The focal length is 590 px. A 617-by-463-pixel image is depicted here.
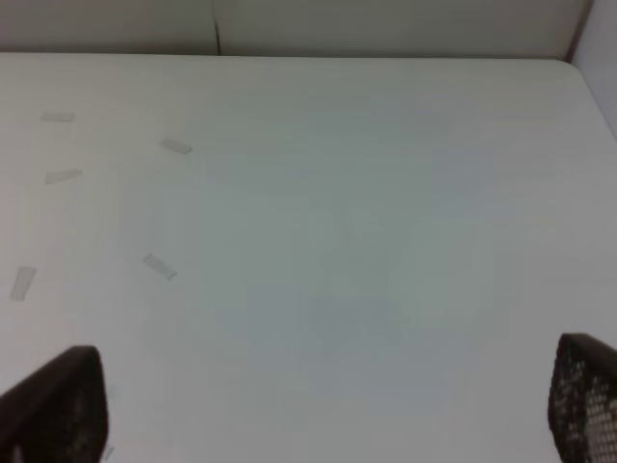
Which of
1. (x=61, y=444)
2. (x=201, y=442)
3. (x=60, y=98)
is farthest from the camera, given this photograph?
(x=60, y=98)

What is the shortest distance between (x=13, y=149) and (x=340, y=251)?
1.073ft

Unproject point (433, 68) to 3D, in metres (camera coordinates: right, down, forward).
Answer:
(0.143, -0.191, 0.690)

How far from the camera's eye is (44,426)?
3.46 inches

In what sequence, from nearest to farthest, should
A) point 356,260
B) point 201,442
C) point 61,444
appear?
point 61,444 → point 201,442 → point 356,260

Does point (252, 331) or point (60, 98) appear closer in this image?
point (252, 331)

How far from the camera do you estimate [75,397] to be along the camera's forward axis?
0.096 metres

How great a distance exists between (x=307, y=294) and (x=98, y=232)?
185 millimetres

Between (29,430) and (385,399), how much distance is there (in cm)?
34.7

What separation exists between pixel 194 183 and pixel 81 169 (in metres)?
0.106

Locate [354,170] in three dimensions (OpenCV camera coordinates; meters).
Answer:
(0.042, -0.060, 0.565)

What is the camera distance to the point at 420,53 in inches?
28.07

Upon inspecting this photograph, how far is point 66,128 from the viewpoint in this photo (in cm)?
58.5

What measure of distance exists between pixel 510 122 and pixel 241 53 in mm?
322

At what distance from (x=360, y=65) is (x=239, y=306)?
1.191 ft

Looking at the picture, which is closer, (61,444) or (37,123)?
(61,444)

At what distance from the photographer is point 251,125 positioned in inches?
23.78

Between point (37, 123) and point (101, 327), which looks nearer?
point (101, 327)

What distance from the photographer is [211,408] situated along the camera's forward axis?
1.306 feet

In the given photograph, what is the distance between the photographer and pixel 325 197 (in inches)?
21.24

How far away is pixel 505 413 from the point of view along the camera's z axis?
40.5 cm

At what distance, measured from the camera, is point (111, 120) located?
1.960 feet

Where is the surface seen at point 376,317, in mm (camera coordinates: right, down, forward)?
(51, 66, 453)
